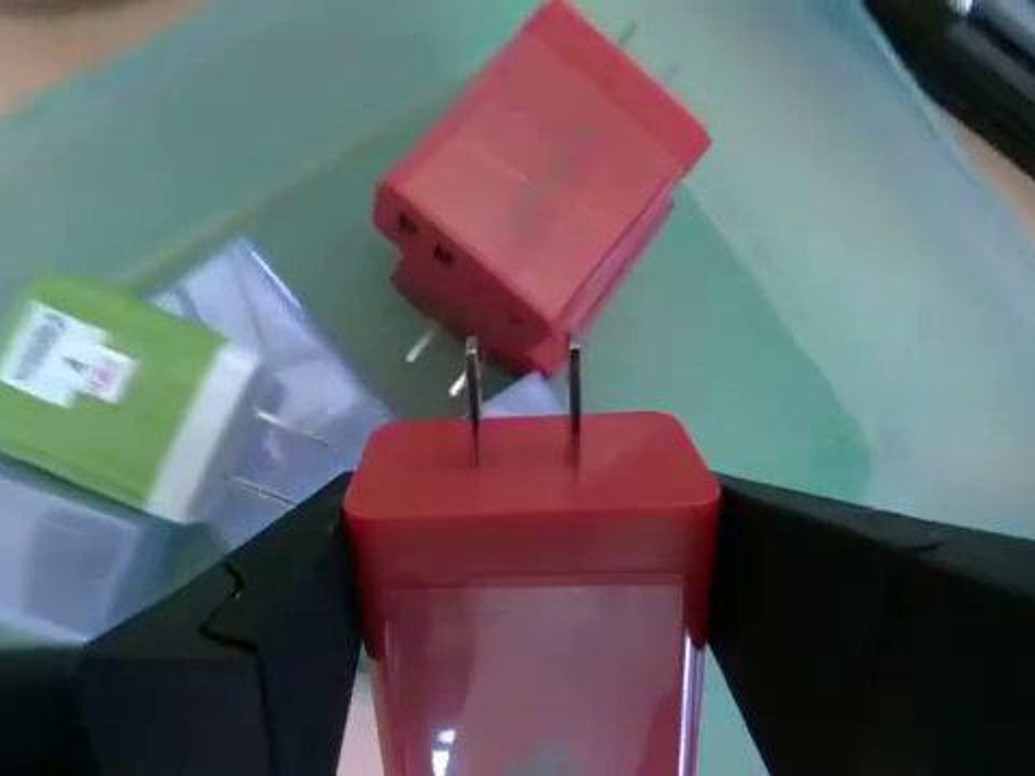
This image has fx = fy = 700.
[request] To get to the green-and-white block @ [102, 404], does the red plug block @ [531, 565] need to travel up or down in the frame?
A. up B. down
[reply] A
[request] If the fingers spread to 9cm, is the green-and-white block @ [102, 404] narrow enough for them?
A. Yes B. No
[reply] A
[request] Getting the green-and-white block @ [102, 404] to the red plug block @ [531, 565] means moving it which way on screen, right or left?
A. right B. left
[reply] A
